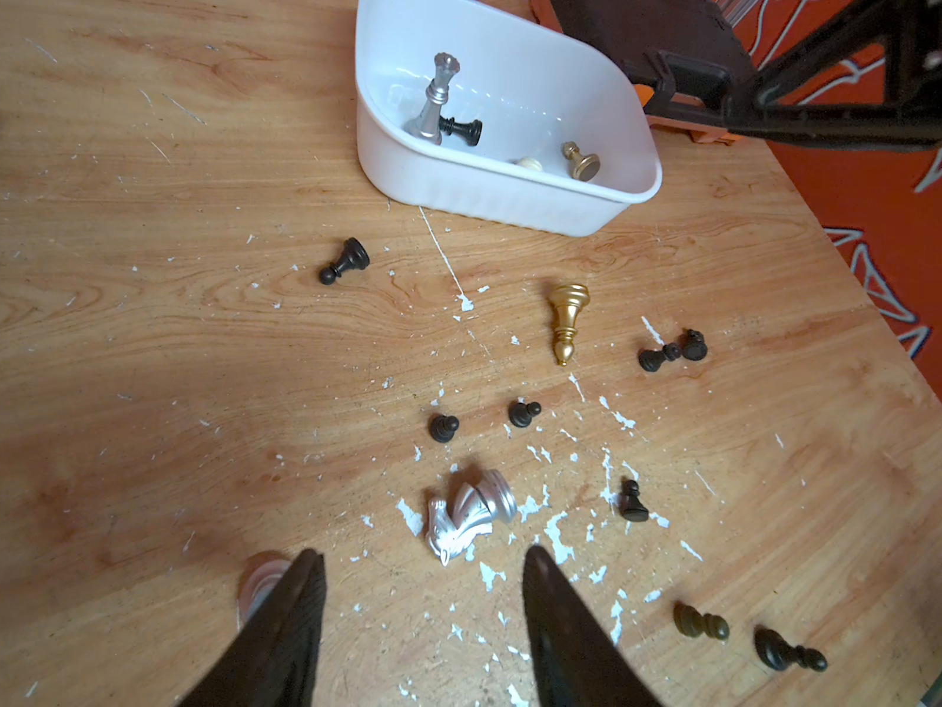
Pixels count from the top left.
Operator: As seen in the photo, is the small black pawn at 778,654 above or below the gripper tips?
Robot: below
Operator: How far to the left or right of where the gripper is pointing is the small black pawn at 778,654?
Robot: right by 22.6 cm
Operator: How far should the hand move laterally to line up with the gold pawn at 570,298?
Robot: right by 10.9 cm
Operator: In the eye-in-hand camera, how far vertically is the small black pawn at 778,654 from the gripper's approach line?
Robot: down by 19.1 cm
